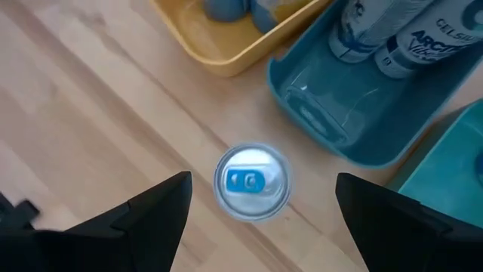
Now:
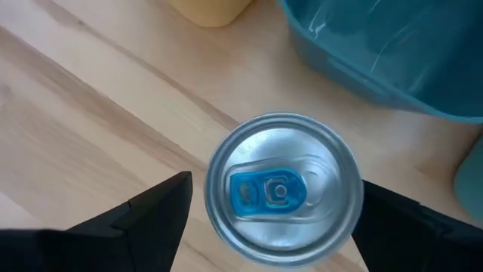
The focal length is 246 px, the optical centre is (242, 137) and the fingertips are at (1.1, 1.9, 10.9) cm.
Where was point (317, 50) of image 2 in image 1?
[287, 108]
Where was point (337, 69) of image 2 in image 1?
[299, 122]
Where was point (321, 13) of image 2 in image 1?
[300, 81]
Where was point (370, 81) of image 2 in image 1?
[319, 134]
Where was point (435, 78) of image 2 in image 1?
[364, 139]
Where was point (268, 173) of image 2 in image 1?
[247, 171]
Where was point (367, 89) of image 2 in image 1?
[316, 138]
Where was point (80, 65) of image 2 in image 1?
[117, 82]
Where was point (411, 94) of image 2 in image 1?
[339, 148]
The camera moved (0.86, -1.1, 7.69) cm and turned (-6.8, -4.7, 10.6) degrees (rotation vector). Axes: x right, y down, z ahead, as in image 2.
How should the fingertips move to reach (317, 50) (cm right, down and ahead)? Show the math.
Match in image 1: (287, 108)
Lens distortion: small
Corrected for the turn = (287, 108) rotated by (6.8, 4.7, -10.6) degrees = (300, 67)
Parallax in x = 300 - 317 = -17 px
Pixels from centre = 300 - 242 = 58 px
Depth = (focal length * move right - pixels from centre * move ahead) / parallax = (246 * 0.86 - 58 * 7.69) / (-17) = (211.56 - 446.02) / (-17) = -234.46 / (-17) = 13.8 cm
Right of the camera = (x - centre x) * depth / focal length = (317 - 242) * 13.8 / 246 = 4.2 cm
Down from the camera = (y - centre y) * depth / focal length = (50 - 137) * 13.8 / 246 = -4.9 cm
Offset = (right, down, depth) - fingertips = (4.2, -4.9, 13.8) - (1.1, 1.9, 10.9) = (3.1, -6.8, 2.9) cm
Would closing now pinch that exact spot? no
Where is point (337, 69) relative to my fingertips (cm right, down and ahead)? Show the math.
Match in image 1: (299, 122)
Lens distortion: small
Corrected for the turn = (299, 122) rotated by (6.8, 4.7, -10.6) degrees = (315, 79)
Parallax in x = 315 - 337 = -22 px
Pixels from centre = 315 - 242 = 73 px
Depth = (focal length * move right - pixels from centre * move ahead) / parallax = (246 * 0.86 - 73 * 7.69) / (-22) = (211.56 - 561.37) / (-22) = -349.81 / (-22) = 15.9 cm
Right of the camera = (x - centre x) * depth / focal length = (337 - 242) * 15.9 / 246 = 6.1 cm
Down from the camera = (y - centre y) * depth / focal length = (69 - 137) * 15.9 / 246 = -4.4 cm
Offset = (right, down, depth) - fingertips = (6.1, -4.4, 15.9) - (1.1, 1.9, 10.9) = (5.0, -6.3, 5.0) cm
Would closing now pinch that exact spot? no
